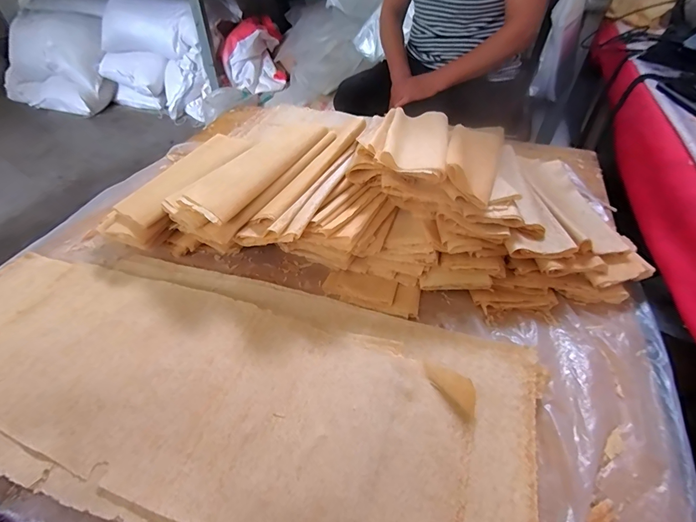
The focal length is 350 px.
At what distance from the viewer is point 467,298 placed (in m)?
0.55

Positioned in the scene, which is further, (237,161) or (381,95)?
(381,95)

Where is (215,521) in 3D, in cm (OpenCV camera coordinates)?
(-12.9, 25.5, 34.7)

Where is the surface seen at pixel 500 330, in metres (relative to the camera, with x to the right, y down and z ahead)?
(0.217, 0.098, 0.504)

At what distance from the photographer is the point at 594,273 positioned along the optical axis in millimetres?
531

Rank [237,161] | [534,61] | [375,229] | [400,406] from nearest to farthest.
[400,406]
[375,229]
[237,161]
[534,61]

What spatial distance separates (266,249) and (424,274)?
0.916ft

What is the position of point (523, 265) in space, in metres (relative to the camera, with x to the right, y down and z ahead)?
(0.270, 0.007, 0.545)

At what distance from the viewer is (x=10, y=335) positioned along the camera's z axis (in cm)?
51.2

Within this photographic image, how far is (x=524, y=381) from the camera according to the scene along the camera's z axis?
17.41 inches

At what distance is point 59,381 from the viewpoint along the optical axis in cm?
45.2

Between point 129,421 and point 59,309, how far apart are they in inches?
9.75

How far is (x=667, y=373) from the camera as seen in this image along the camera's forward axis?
44.7 centimetres

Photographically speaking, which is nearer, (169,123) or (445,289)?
(445,289)

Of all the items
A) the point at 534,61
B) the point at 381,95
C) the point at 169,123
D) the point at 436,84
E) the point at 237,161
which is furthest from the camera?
the point at 169,123

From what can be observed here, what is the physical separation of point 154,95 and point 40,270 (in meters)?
1.91

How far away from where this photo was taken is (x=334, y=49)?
5.629 ft

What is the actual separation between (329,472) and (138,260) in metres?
0.48

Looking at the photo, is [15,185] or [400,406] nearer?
[400,406]

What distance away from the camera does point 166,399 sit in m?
0.43

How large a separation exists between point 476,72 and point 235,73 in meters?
1.43

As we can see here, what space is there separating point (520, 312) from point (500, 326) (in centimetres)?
4.9

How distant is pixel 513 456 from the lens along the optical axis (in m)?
0.39
